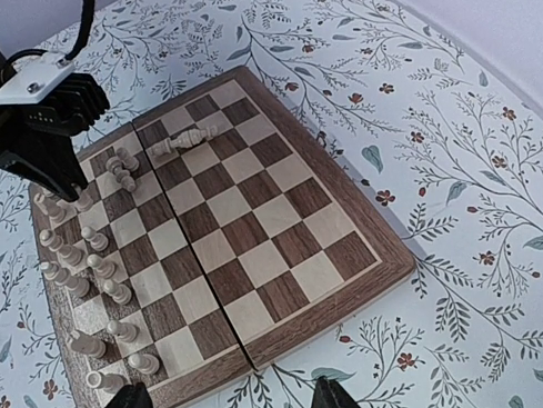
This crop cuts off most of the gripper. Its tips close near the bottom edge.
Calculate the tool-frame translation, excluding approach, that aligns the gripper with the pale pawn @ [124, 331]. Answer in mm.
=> It's 74 mm left and 112 mm down.
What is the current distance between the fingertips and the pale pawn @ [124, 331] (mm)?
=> About 195 mm straight-line.
